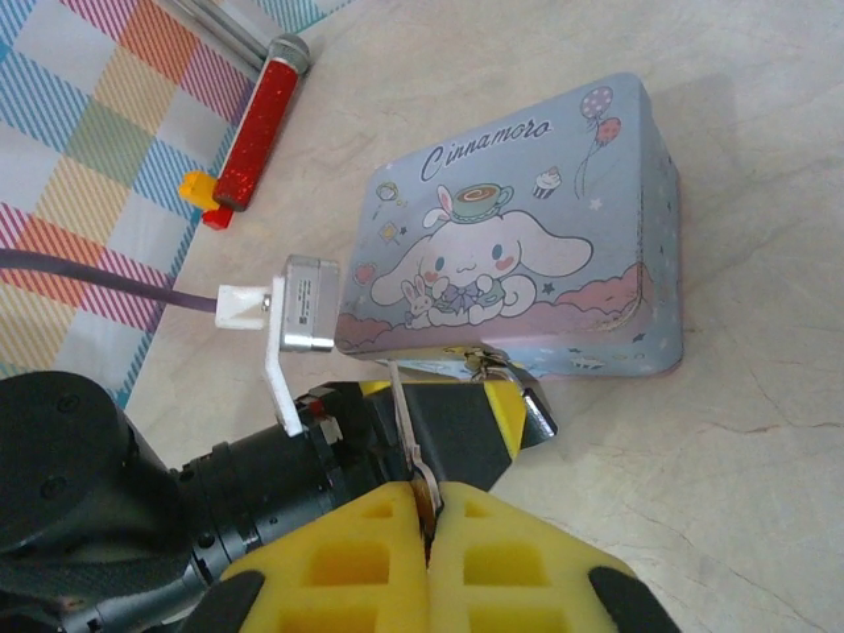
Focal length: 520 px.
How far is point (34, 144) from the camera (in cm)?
62.5
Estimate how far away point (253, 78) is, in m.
0.839
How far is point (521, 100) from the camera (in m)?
0.388
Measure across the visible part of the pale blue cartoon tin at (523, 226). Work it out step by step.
Physical size ≈ 17.8 cm
Endpoints: (359, 231), (678, 223)
Size in pixels = √((678 - 359)² + (231 - 223)²) = 319 px
